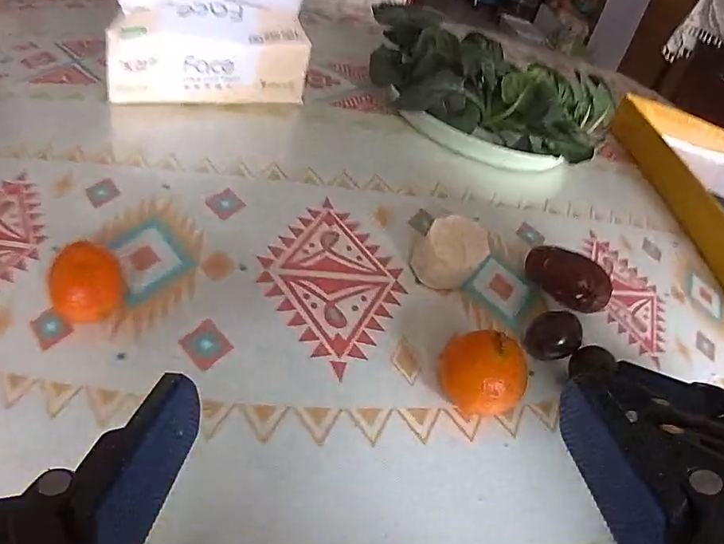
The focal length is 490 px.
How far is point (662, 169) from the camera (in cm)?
39.5
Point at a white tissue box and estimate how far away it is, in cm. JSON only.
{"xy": [220, 51], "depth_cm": 28.9}
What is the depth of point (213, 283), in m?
0.22
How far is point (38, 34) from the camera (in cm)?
35.1
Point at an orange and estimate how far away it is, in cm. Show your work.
Location: (485, 364)
Edge pixels: (483, 330), (483, 415)
Size in the image = 415 - 330 = 85 px
Physical size ~ 3.4 cm
Depth = focal length * physical size / size in the image = 490 * 3.4 / 85 = 19.6 cm
